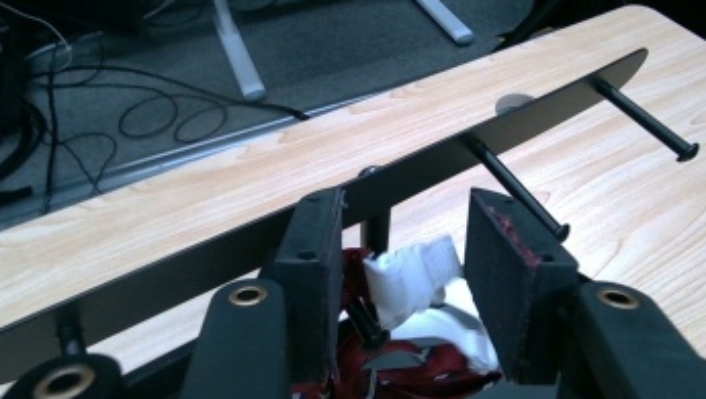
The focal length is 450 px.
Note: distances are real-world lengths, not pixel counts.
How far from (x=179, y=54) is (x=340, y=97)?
2.009ft

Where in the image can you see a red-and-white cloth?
[410, 348]

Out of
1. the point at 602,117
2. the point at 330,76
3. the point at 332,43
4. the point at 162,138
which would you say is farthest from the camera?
the point at 332,43

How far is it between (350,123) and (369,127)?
0.060ft

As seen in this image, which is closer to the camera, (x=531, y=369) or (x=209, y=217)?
(x=531, y=369)

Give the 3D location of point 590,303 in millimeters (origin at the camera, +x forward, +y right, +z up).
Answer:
(65, 35, -16)

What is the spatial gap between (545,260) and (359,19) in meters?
1.724

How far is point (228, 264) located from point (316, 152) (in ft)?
0.937

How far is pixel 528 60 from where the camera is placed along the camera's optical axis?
0.465 metres

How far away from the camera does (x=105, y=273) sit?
1.097ft

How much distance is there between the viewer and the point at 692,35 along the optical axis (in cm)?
48.1

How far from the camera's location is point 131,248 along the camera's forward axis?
34.6cm

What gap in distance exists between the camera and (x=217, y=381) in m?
0.053

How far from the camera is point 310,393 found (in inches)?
7.51

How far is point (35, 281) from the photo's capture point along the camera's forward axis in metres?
0.332

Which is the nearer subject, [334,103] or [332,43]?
[334,103]

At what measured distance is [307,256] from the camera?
77mm

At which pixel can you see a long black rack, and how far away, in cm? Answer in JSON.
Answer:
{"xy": [420, 164], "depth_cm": 14.0}

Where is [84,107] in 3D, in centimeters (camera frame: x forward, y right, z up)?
(140.5, -84.1, 28.9)
